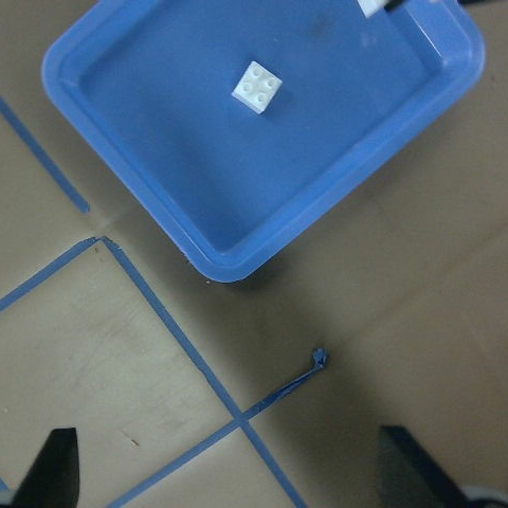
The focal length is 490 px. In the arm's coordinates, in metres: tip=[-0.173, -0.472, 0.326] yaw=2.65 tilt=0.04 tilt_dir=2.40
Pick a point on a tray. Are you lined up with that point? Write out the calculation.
Tray: at (115, 160)
Going straight down, the gripper lands at: (192, 275)
Offset right in the image ≈ -0.067 m
Offset up in the image ≈ 0.110 m
Image right, in the arm's axes = (cos(yaw), sin(yaw)) = (cos(2.65), sin(2.65)) = (-0.882, 0.472)
Image up, in the arm's axes = (-sin(yaw), cos(yaw)) = (-0.472, -0.882)
Move = offset right × image right + offset up × image up = -0.067 × (-0.882, 0.472) + 0.110 × (-0.472, -0.882) = (0.007, -0.129) m
Target = tip + move = (-0.173, -0.472) + (0.007, -0.129) = (-0.166, -0.601) m
Distance to move = √(0.007² + (-0.129)²) = 0.129 m
Lined up (within 0.02 m)? 0.129 ≥ 0.02, so no
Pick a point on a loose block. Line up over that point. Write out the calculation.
Loose block: at (256, 85)
Going straight down, the gripper lands at: (192, 275)
Offset right in the image ≈ 0.061 m
Offset up in the image ≈ 0.179 m
Image right, in the arm's axes = (cos(yaw), sin(yaw)) = (cos(2.65), sin(2.65)) = (-0.882, 0.472)
Image up, in the arm's axes = (-sin(yaw), cos(yaw)) = (-0.472, -0.882)
Move = offset right × image right + offset up × image up = 0.061 × (-0.882, 0.472) + 0.179 × (-0.472, -0.882) = (-0.138, -0.129) m
Target = tip + move = (-0.173, -0.472) + (-0.138, -0.129) = (-0.311, -0.601) m
Distance to move = √((-0.138)² + (-0.129)²) = 0.189 m
Lined up before moving (within 0.02 m)? 0.189 ≥ 0.02, so no
